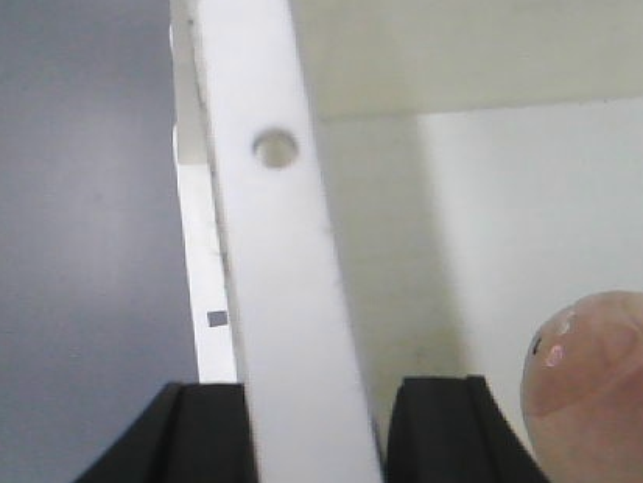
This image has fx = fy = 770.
The depth of the point at column 561, row 190 is 359 millimeters.
The depth of the point at column 259, row 218 is 96 millimeters.
The depth of the point at column 556, row 198 is 357 millimeters.
The depth of the point at column 235, row 427 is 96 millimeters.
The depth of the point at column 271, row 284 is 95 millimeters.
The depth of the point at column 393, row 14 is 278 millimeters.
The point at column 453, row 237 is at a depth of 345 millimeters.
The estimated distance from the point at column 453, row 237 to the point at column 393, row 14 is 110 millimeters.
